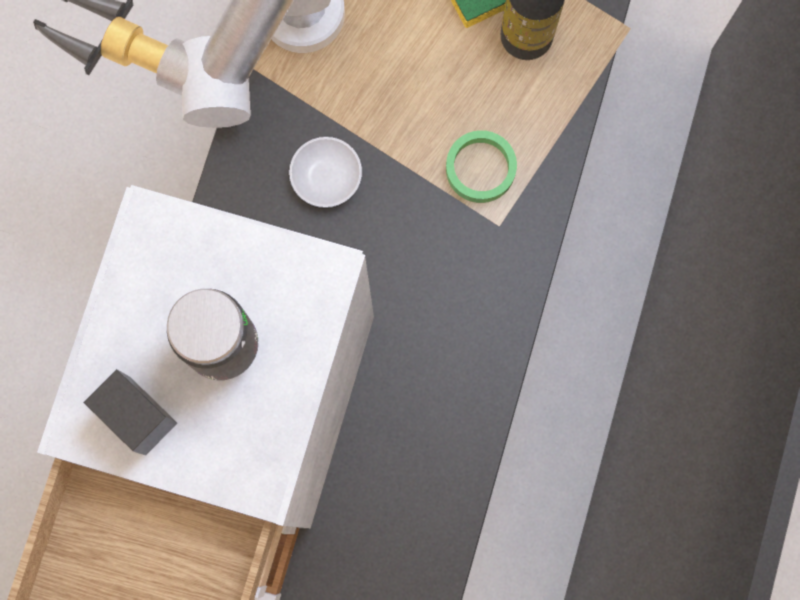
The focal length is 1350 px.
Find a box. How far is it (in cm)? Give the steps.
Position in the image: (130, 412)
Endpoints: (101, 384), (159, 441)
Size in the image = √((159 − 101)² + (441 − 384)²) = 81 px
Real size ≈ 8.4 cm
Depth = focal length × real size / size in the image = 1350 × 8.4 / 81 = 140.0 cm
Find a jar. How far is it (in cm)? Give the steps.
Position in the image: (212, 334)
Endpoints: (184, 362), (240, 306)
Size in the image = √((240 − 184)² + (362 − 306)²) = 79 px
Real size ≈ 7.6 cm
Depth = focal length × real size / size in the image = 1350 × 7.6 / 79 = 129.9 cm
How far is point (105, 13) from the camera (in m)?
1.83
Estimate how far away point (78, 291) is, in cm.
264.3
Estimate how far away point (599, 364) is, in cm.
261.3
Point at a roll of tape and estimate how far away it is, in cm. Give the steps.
Position in the image: (492, 141)
Endpoints: (481, 130), (481, 202)
Size in the image = 202 − 130 = 72 px
Real size ≈ 10.2 cm
Depth = focal length × real size / size in the image = 1350 × 10.2 / 72 = 191.2 cm
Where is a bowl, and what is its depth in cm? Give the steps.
Position in the image: (325, 172)
Endpoints: (290, 172), (361, 172)
Size in the image = 361 − 290 = 71 px
Real size ≈ 9.8 cm
Depth = focal length × real size / size in the image = 1350 × 9.8 / 71 = 186.3 cm
